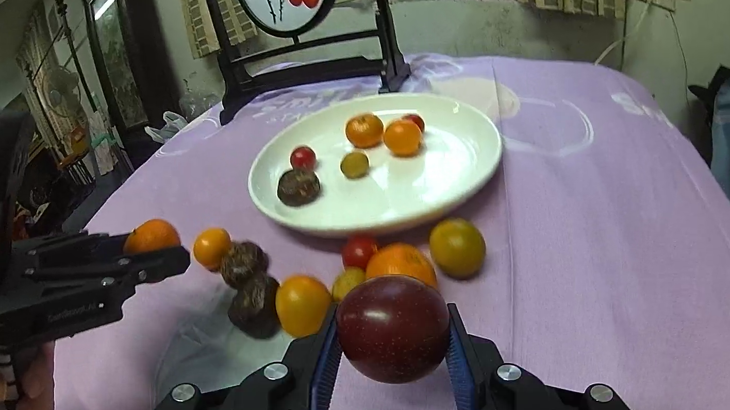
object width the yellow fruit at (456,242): 3.7 cm
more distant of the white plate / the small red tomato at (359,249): the white plate
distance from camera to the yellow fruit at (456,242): 20.4 cm
